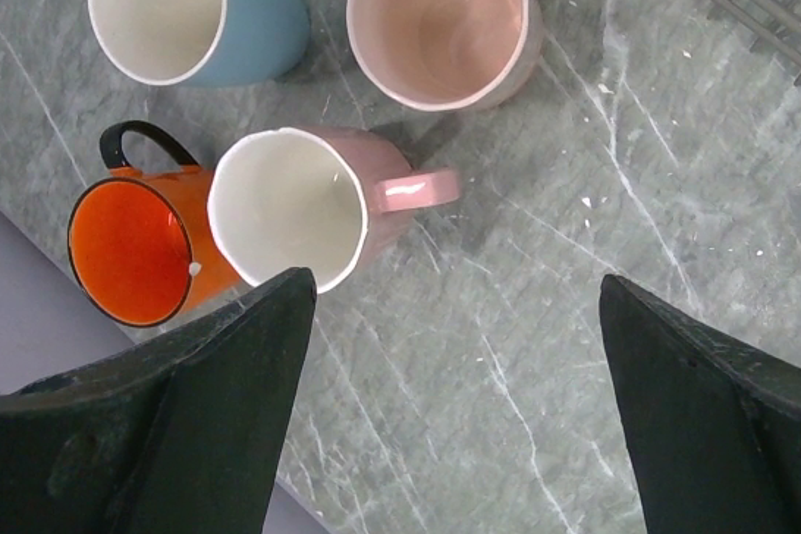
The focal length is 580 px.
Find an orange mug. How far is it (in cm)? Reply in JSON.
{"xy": [147, 263], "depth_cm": 38.0}
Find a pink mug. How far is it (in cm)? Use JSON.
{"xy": [317, 200], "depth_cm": 37.0}
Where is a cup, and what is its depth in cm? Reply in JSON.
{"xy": [189, 6], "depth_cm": 33.1}
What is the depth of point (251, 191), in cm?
29.9
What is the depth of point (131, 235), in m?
0.37
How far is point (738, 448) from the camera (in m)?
0.08
